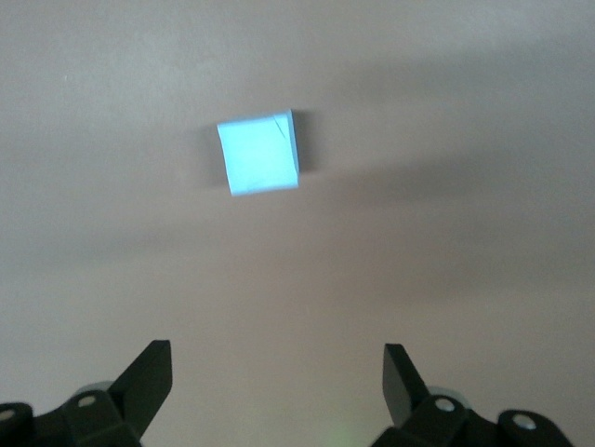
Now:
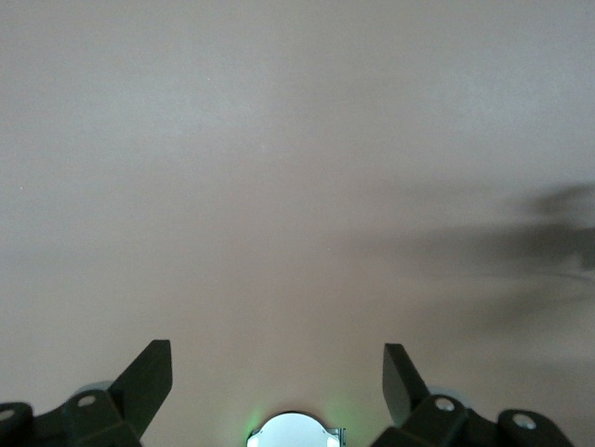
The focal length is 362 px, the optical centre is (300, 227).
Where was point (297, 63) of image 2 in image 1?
[207, 26]
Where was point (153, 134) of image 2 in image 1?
[4, 174]
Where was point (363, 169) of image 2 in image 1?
[345, 190]
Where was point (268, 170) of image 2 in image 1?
[195, 210]
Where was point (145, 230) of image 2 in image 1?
[39, 309]
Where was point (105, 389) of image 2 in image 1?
on the gripper
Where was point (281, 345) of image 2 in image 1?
[260, 425]
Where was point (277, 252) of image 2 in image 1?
[233, 319]
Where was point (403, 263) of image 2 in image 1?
[418, 315]
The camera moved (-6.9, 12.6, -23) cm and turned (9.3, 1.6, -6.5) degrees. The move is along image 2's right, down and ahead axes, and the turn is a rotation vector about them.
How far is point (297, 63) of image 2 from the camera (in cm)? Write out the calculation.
Same point in image 1: (207, 26)
Lens distortion: small
Corrected for the turn = (207, 26) rotated by (-9.3, -1.6, 6.5) degrees = (222, 87)
Parallax in x = 222 - 297 = -75 px
Pixels from centre = 222 - 300 = -78 px
Depth = (focal length × move right - pixels from centre × move ahead) / parallax = (362 × (-6.9) - (-78) × (-23)) / (-75) = (-2497.8 - 1794) / (-75) = -4291.8 / (-75) = 57.2 cm
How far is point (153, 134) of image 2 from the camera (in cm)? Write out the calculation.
Same point in image 1: (4, 174)
Lens distortion: small
Corrected for the turn = (4, 174) rotated by (-9.3, -1.6, 6.5) degrees = (-3, 199)
Parallax in x = -3 - 153 = -156 px
Pixels from centre = -3 - 300 = -303 px
Depth = (focal length × move right - pixels from centre × move ahead) / parallax = (362 × (-6.9) - (-303) × (-23)) / (-156) = (-2497.8 - 6969) / (-156) = -9466.8 / (-156) = 60.7 cm
